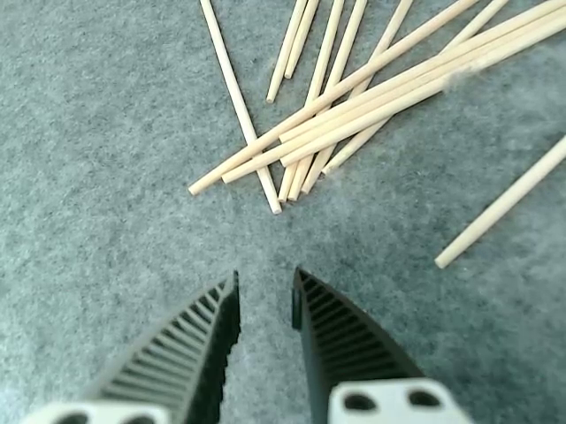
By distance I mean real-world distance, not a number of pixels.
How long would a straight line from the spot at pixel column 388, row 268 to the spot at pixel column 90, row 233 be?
12.8 centimeters

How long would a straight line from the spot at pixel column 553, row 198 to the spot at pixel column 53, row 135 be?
22.3 centimeters

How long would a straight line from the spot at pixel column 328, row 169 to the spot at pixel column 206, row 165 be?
5.4 centimeters

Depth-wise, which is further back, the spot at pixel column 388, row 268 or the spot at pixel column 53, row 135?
The spot at pixel column 53, row 135

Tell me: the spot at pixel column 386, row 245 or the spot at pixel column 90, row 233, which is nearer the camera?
The spot at pixel column 386, row 245

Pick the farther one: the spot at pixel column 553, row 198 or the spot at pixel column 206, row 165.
The spot at pixel column 206, row 165

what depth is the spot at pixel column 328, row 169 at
15.3 centimeters

